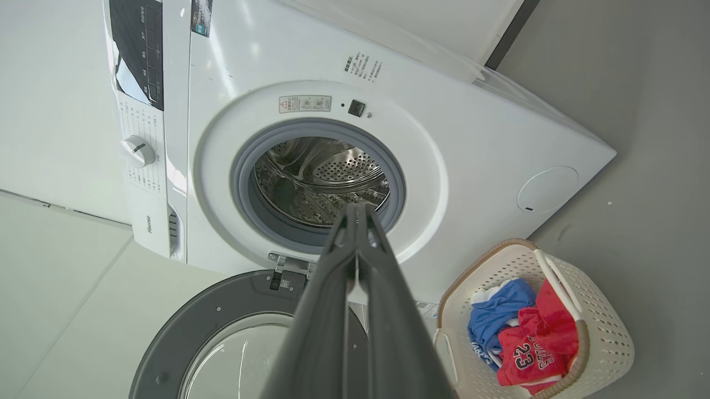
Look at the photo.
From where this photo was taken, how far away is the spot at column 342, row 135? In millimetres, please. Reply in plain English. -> The range from the camera to the spot at column 342, row 135 is 457 millimetres.
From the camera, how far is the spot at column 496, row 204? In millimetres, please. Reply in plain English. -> Measured from the camera, the spot at column 496, row 204 is 525 millimetres away.
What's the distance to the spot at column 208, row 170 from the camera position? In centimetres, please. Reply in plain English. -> The camera is separated from the spot at column 208, row 170 by 50.3 centimetres.
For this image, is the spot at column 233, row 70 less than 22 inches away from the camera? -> Yes.
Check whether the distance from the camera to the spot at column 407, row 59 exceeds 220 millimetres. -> Yes.
